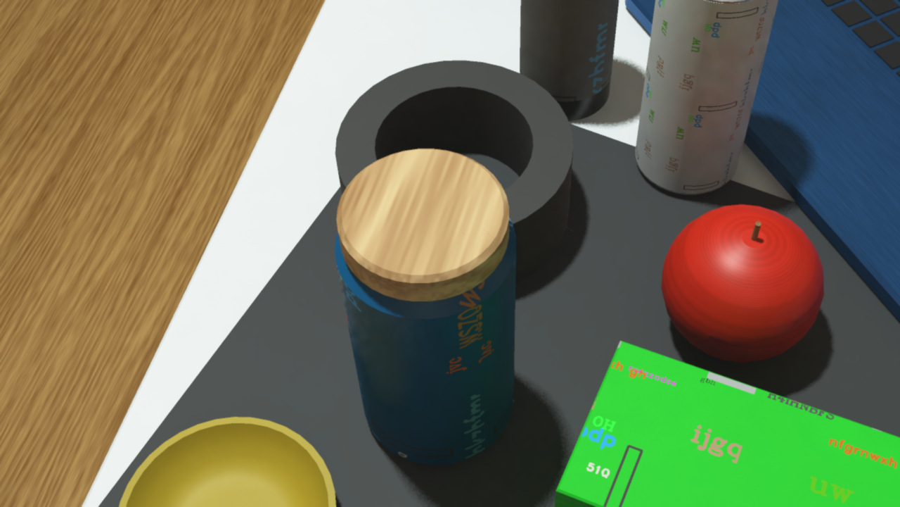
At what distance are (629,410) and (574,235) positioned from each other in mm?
167

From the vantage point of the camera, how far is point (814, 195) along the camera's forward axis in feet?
1.891

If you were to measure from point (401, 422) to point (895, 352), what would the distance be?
233mm

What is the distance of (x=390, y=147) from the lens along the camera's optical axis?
1.929ft

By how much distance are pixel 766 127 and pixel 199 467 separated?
0.331m

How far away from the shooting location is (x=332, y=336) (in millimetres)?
550

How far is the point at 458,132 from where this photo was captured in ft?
1.990

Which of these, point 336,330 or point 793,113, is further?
point 793,113

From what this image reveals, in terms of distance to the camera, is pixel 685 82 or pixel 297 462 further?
pixel 685 82

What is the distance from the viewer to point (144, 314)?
1.446m

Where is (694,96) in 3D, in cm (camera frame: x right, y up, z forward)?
(11.2, 7.2, 53.6)

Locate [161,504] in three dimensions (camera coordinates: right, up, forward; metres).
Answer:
(-0.122, -0.106, 0.493)

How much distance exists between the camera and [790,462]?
413mm

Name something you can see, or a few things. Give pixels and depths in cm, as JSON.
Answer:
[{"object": "jar", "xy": [429, 302], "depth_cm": 41.1}]

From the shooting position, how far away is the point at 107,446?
4.383ft

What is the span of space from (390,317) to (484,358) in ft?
0.165

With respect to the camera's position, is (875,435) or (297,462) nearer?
(875,435)

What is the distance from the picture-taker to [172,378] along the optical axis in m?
0.541
